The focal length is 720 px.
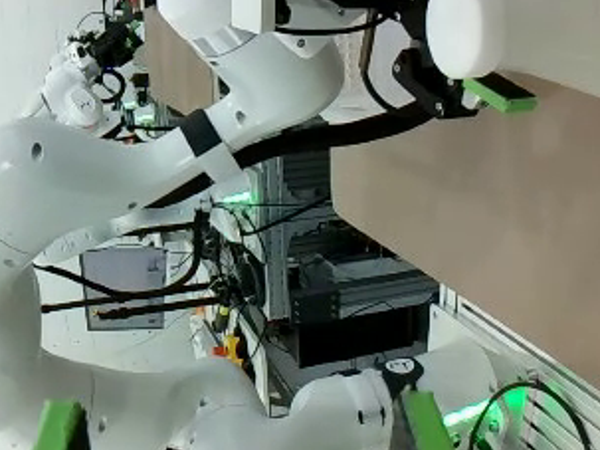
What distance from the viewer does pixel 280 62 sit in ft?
1.79

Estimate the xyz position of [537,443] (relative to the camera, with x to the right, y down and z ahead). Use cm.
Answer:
(28.9, 25.7, 80.2)

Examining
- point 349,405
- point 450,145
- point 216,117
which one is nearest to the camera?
point 216,117

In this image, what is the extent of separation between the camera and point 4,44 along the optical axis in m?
4.12

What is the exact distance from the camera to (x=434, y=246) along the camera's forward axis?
730mm

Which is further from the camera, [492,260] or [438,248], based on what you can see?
[438,248]

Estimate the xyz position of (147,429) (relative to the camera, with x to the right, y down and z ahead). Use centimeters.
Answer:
(-16.5, 22.6, 75.5)

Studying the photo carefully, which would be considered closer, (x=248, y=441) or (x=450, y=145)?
(x=450, y=145)

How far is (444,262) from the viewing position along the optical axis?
0.71 m

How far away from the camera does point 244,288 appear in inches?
81.28

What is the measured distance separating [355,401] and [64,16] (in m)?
4.05

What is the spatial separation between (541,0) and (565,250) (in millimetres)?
242

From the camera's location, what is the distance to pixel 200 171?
606mm

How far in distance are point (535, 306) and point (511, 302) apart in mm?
36

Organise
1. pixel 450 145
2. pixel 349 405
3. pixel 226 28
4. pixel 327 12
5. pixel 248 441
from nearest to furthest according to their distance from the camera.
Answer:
pixel 327 12 → pixel 226 28 → pixel 450 145 → pixel 248 441 → pixel 349 405

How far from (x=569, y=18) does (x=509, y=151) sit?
245mm

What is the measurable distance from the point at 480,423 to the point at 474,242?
301 mm

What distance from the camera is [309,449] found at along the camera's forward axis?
2.558ft

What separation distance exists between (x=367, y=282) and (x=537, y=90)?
1641mm

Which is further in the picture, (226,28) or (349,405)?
(349,405)

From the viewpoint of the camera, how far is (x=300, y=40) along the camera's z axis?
528 mm

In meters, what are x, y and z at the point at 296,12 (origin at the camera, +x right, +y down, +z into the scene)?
(-0.001, -0.136, 0.448)

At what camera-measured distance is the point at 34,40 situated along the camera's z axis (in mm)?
4193
